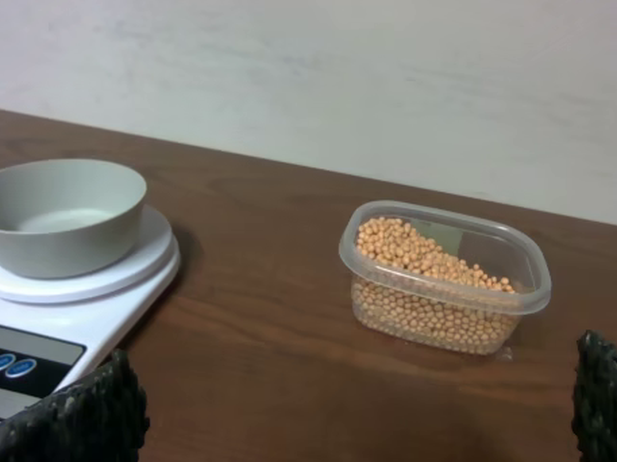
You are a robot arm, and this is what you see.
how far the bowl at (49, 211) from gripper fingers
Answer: 36.8 centimeters in a straight line.
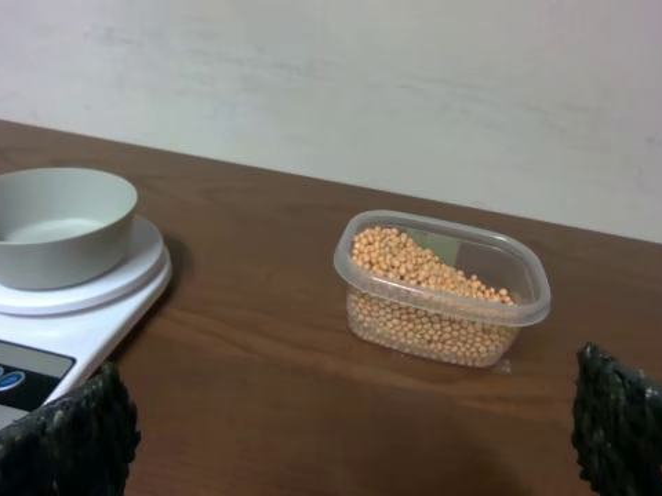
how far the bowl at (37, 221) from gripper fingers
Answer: 36.7 centimeters in a straight line.
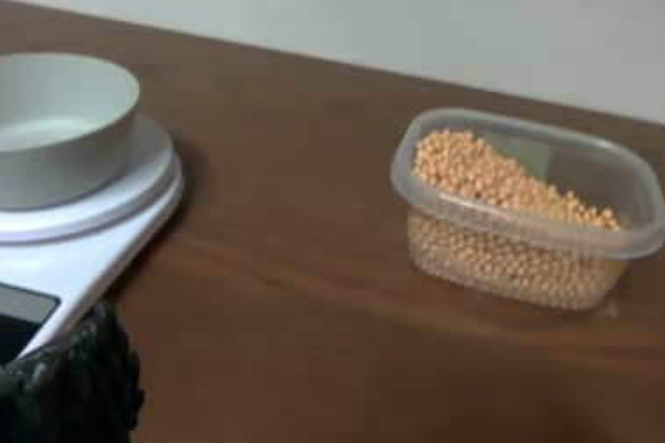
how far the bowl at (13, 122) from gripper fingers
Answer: 36.7 centimeters in a straight line.
